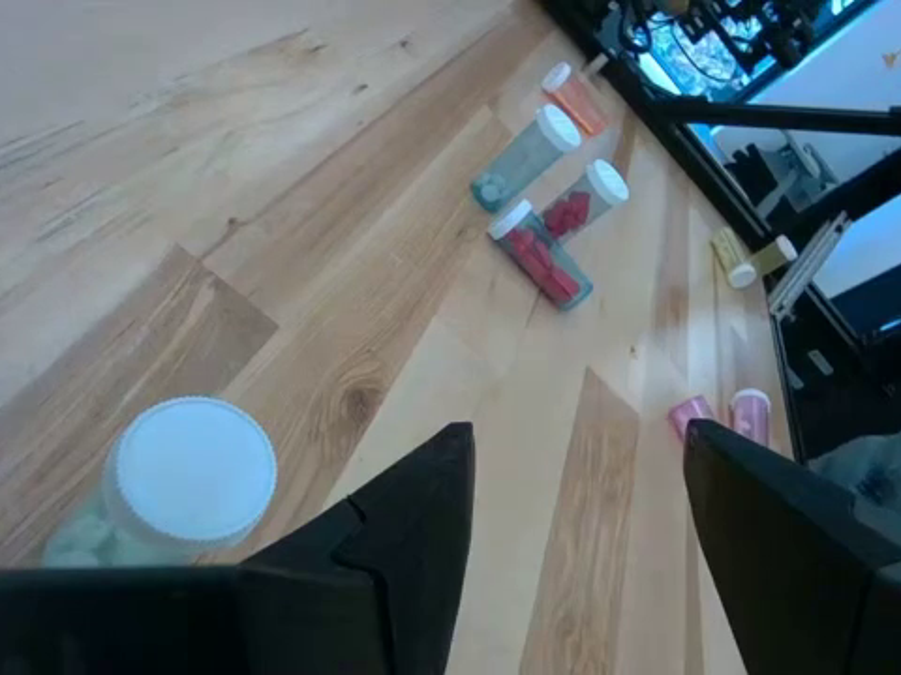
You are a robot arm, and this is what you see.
* **vertical aim offset for the white cap @ [558, 128], gripper frame:** 5.3 centimeters up
* **depth reading for the white cap @ [558, 128]:** 30.5 centimeters
